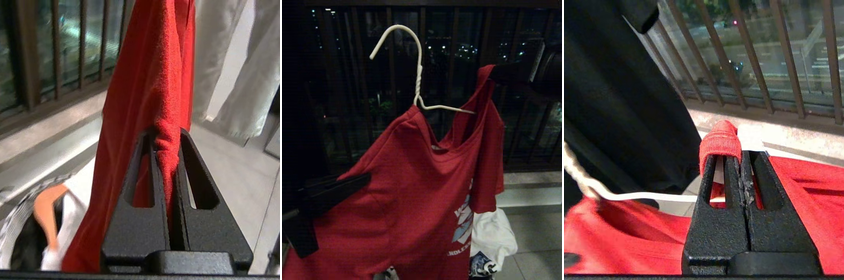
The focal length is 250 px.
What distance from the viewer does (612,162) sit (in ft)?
1.799

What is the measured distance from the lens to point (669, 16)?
980 mm

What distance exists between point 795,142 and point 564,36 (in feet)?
2.582

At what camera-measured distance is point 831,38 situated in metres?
0.661

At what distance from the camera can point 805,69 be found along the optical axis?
0.798 metres

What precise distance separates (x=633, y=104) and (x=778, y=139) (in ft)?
2.075

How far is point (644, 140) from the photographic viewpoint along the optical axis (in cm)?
55.7

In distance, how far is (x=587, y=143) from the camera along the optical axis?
505mm

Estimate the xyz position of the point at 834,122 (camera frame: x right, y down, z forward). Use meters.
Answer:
(0.450, -0.060, 0.846)

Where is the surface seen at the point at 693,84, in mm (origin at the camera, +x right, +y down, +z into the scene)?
(-52, -276, 1241)

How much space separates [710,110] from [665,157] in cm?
68.8

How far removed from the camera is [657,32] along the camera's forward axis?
1.102m

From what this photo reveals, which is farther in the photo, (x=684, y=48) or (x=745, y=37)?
(x=684, y=48)

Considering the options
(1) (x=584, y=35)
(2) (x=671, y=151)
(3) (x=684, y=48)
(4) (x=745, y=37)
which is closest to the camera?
(1) (x=584, y=35)

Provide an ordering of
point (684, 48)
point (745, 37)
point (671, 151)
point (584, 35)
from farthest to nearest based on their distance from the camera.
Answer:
point (684, 48) → point (745, 37) → point (671, 151) → point (584, 35)

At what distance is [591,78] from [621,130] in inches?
4.52

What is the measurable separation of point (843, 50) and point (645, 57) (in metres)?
0.534

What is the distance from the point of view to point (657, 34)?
1.105 meters

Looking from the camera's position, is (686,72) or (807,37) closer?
(807,37)

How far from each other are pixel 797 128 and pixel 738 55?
354mm

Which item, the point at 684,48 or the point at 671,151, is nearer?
the point at 671,151

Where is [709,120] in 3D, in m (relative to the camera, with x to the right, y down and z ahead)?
(0.030, -0.096, 1.234)

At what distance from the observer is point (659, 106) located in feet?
1.892
